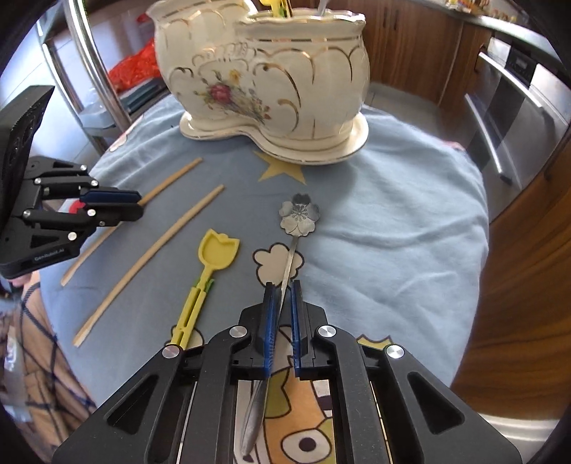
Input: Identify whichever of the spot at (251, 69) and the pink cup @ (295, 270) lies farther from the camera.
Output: Not in frame.
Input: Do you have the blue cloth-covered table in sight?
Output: Yes.
